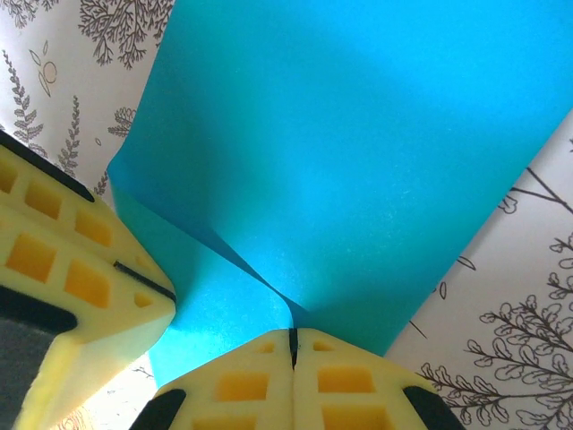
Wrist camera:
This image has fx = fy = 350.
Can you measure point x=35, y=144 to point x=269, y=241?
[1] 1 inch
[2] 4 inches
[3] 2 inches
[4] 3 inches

[2] 4 inches

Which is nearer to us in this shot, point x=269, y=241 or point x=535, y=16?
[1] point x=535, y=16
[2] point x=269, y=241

[1] point x=535, y=16

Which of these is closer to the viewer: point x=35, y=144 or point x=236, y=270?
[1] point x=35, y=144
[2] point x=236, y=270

[2] point x=236, y=270

